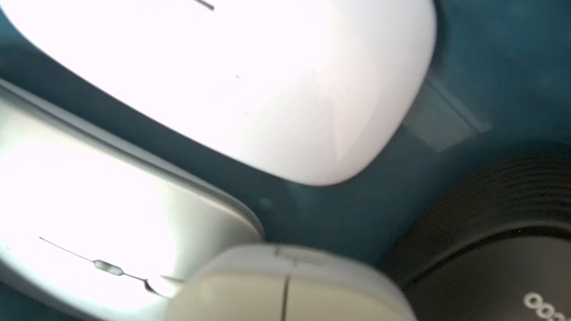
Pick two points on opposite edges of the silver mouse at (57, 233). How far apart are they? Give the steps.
True size ≈ 5.6 cm
Opposite edges: (27, 295), (108, 132)
Size in the image = √((108 - 27)² + (295 - 132)²) = 182 px
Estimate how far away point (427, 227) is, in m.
0.095
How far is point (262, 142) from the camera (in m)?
0.084
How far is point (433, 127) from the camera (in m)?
0.098
